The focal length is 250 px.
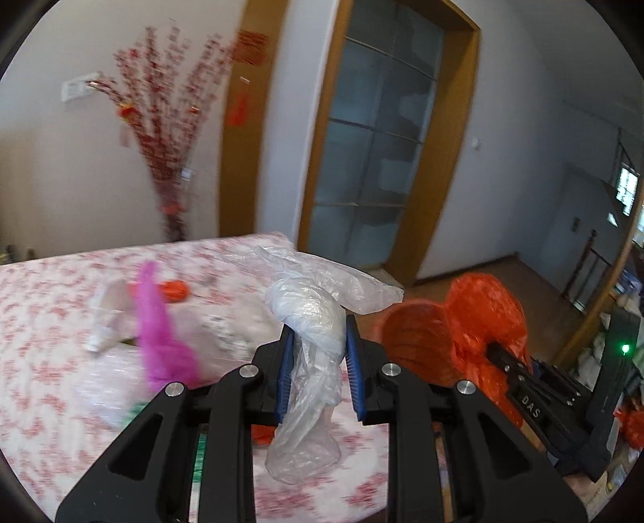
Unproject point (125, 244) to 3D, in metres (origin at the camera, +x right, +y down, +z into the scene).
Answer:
(-0.796, -0.068, 0.777)

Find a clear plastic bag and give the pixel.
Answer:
(314, 318)

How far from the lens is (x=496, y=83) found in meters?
1.130

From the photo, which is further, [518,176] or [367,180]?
[518,176]

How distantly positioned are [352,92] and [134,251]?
1287 mm

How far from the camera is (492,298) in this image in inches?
6.99

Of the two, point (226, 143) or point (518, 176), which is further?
point (518, 176)

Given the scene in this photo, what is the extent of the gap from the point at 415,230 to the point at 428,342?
4.336 ft

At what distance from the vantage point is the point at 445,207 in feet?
5.103

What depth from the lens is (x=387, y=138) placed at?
1.393 meters

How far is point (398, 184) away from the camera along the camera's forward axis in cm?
163.4

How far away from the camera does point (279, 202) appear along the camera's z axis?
3.325ft

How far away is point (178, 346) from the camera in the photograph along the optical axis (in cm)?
20.6

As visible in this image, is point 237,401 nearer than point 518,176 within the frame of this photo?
Yes

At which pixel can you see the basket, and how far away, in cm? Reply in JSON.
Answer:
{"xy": [415, 334], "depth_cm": 51.9}

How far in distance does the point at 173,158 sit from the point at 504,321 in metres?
0.669

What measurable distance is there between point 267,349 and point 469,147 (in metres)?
1.823

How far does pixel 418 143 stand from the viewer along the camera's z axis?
1.507 meters

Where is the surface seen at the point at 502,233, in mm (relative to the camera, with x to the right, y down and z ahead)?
(2134, -327, 2332)
